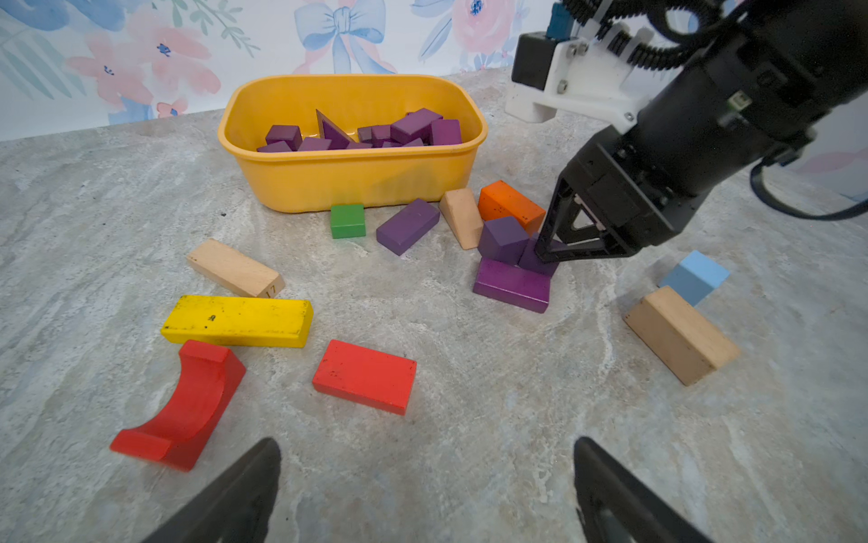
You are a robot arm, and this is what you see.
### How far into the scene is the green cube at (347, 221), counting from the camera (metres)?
Approximately 0.289 m.

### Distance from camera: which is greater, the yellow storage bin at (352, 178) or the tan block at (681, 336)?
The yellow storage bin is deeper.

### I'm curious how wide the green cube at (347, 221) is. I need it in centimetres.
I'd say 3.2 cm.

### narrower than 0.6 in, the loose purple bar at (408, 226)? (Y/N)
N.

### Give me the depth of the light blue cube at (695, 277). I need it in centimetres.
Around 25.6 cm.

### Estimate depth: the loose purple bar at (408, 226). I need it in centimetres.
Roughly 28.9 cm from the viewpoint.

